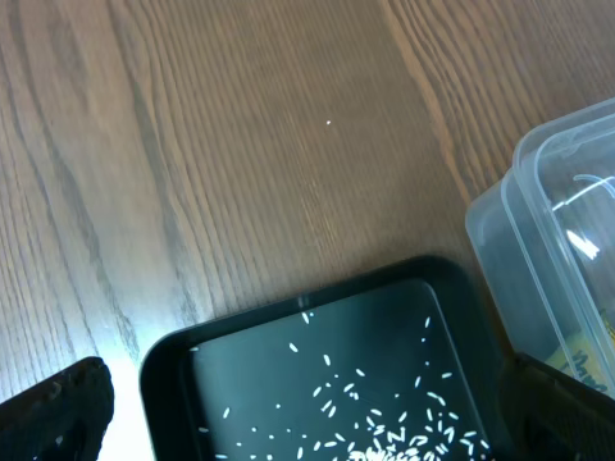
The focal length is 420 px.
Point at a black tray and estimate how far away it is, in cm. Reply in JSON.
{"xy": [226, 365], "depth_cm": 25.7}
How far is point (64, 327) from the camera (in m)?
0.264
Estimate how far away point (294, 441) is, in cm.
24.9
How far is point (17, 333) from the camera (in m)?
0.263
